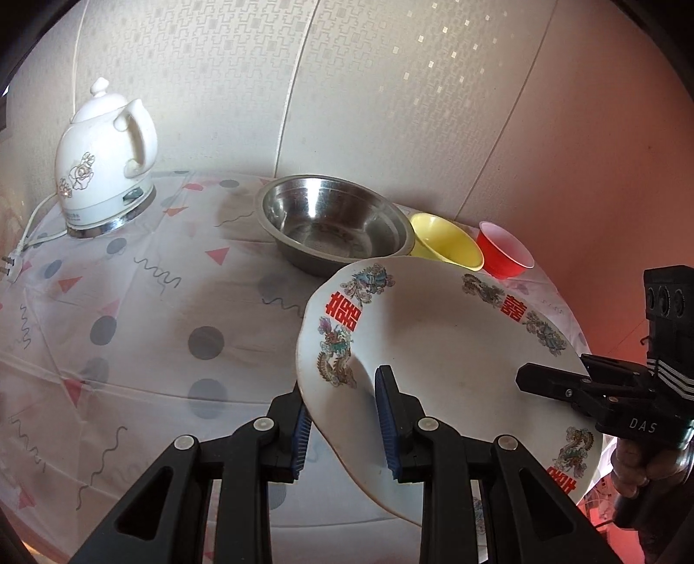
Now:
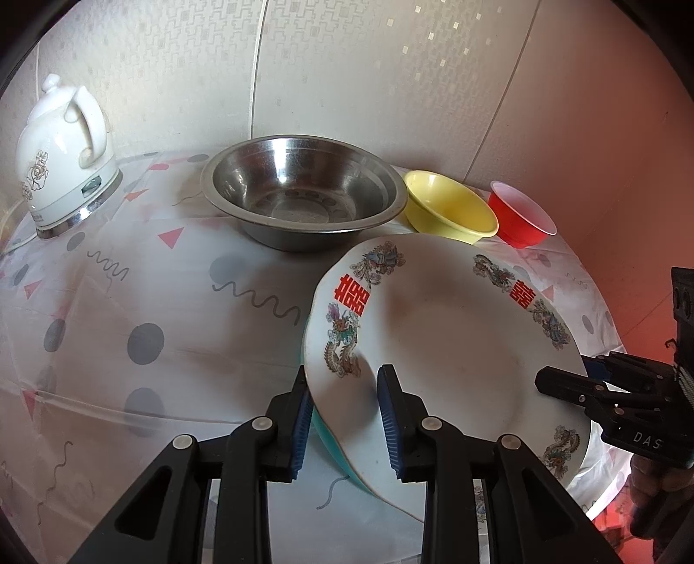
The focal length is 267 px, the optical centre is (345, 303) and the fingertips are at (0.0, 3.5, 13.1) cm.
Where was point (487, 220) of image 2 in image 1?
[475, 256]
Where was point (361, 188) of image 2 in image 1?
[377, 229]
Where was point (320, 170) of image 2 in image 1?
[344, 210]
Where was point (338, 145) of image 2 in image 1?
[362, 190]
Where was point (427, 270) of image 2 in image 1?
[417, 290]
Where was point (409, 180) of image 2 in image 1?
[414, 221]
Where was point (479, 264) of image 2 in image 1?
[468, 283]
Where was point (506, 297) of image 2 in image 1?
[497, 312]
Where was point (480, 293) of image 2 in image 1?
[472, 310]
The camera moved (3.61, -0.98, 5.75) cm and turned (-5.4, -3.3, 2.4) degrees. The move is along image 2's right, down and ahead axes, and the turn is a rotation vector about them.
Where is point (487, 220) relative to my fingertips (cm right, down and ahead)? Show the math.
Same point in image 1: (475, 256)
Lens distortion: too large to triangulate
Depth by eye ≈ 26.2 cm
Right of the camera ≈ 16.2 cm
Down from the camera ≈ -9.4 cm
Offset = (right, down, depth) − fingertips = (16.2, -9.4, 26.2) − (0.0, 3.5, 13.1) = (16.2, -12.9, 13.1) cm
Would closing now pinch that exact spot? no
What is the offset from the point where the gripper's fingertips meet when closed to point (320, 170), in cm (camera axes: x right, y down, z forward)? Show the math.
Same point in image 1: (344, 210)
Lens distortion: small
Corrected for the turn = (344, 210) rotated by (5.4, 3.3, -2.4) degrees = (355, 180)
Shift in x = 355 − 320 = 35 px
Pixels from centre = 355 − 345 = 10 px
Depth = (focal length × move right − pixels from centre × move ahead) / shift = (267 × 3.61 − 10 × 5.75) / 35 = (963.87 − 57.5) / 35 = 906.37 / 35 = 25.9 cm
Right of the camera ≈ -2.7 cm
Down from the camera ≈ -14.2 cm
Offset = (right, down, depth) − fingertips = (-2.7, -14.2, 25.9) − (0.0, 3.5, 13.1) = (-2.7, -17.7, 12.8) cm
Would closing now pinch that exact spot? no
